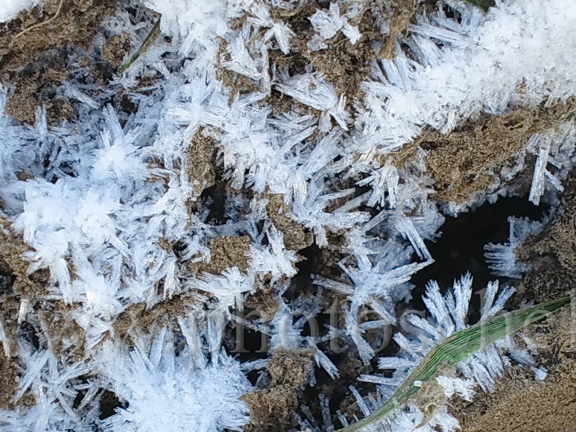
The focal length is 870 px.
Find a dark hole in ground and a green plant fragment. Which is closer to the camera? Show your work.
Dark hole in ground: pixel (470, 246), depth ≈ 22.2 cm
Green plant fragment: pixel (450, 357), depth ≈ 20.1 cm
Depths: 20.1 < 22.2
Closer: green plant fragment
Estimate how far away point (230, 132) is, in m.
0.196
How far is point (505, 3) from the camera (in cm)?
19.6
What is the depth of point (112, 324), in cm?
19.9
